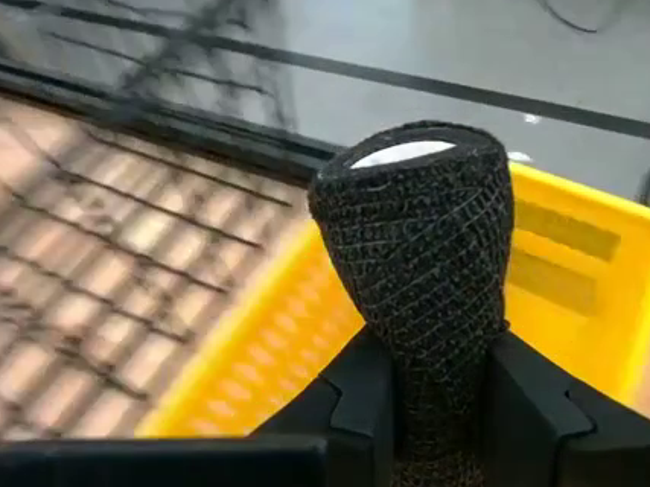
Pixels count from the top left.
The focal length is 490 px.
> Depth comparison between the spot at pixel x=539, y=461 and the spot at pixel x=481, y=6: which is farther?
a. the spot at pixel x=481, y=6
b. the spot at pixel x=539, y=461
a
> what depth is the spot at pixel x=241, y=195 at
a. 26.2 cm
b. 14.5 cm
a
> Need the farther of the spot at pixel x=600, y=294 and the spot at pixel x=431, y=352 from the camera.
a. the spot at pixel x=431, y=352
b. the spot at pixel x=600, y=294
b
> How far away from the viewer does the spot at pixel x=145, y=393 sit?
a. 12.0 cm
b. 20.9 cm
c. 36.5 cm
b
